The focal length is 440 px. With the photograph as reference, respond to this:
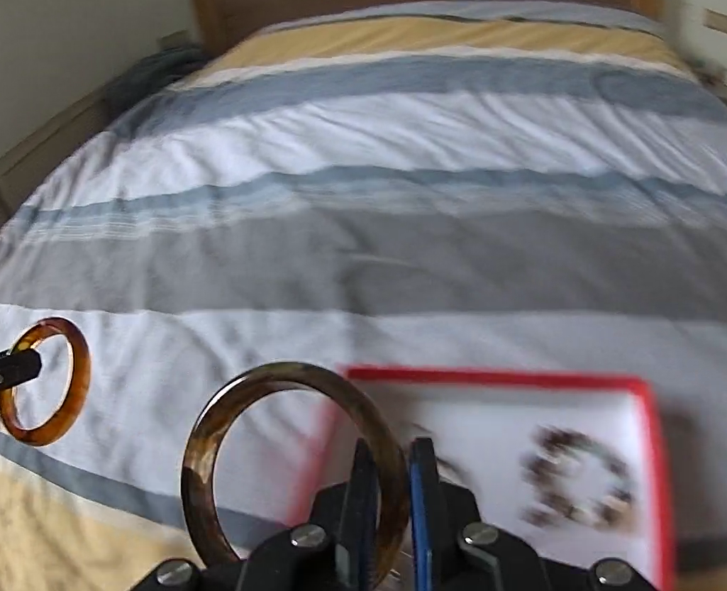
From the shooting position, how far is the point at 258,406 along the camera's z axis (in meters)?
0.311

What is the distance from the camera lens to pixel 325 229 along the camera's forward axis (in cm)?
45.9

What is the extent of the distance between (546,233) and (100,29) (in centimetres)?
209.2

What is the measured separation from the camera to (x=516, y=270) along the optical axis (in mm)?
368

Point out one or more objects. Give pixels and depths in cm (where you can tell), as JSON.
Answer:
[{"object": "red-rimmed tray", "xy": [613, 412], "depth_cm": 25.0}, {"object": "dark brown marbled bangle", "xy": [230, 413]}, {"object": "beaded bracelet", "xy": [580, 486]}, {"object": "striped duvet", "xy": [400, 171], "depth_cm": 53.4}]

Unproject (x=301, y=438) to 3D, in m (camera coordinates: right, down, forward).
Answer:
(-0.043, 0.098, 0.286)

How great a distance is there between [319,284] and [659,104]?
81.8 centimetres

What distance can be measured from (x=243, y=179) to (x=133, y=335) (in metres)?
0.295

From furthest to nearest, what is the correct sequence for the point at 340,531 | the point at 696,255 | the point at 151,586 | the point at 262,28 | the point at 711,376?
the point at 262,28 > the point at 696,255 > the point at 711,376 > the point at 340,531 > the point at 151,586

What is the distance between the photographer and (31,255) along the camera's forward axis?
1.974 feet

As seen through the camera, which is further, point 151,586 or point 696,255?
point 696,255

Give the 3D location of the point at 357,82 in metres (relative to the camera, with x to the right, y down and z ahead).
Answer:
(-0.021, -0.475, 0.889)

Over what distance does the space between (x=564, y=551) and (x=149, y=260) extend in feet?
1.727

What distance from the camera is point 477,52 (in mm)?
995

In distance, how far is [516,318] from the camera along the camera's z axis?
327 mm

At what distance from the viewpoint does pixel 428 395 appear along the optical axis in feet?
0.937

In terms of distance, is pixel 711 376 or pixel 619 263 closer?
pixel 711 376

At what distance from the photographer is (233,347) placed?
360mm
